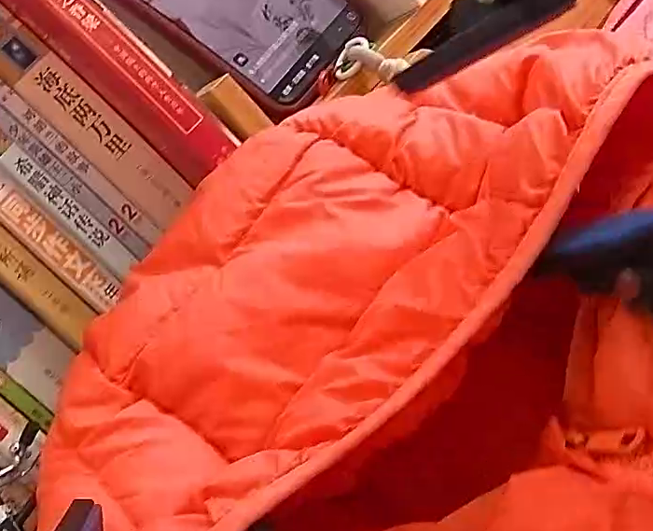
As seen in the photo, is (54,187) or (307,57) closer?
(54,187)

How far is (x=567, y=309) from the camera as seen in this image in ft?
0.638

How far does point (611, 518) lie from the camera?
0.415ft

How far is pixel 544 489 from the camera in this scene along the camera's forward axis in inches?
5.56

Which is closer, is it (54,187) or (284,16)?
(54,187)

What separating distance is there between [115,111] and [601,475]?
0.786 ft

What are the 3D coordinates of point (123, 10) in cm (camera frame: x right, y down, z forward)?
(-8.8, -12.0, 29.7)

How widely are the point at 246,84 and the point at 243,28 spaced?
2.9 centimetres

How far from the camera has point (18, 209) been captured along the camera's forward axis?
0.273 meters

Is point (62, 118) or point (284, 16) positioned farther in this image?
point (284, 16)

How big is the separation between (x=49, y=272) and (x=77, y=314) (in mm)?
22

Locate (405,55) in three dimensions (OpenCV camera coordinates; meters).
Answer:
(0.040, -0.099, 0.320)

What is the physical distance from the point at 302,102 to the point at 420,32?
7.0 cm

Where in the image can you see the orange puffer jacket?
(322, 267)

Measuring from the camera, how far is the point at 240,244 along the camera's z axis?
0.715 feet

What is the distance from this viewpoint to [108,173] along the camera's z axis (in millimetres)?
291

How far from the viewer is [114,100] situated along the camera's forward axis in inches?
11.05

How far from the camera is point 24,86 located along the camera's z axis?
0.894 feet
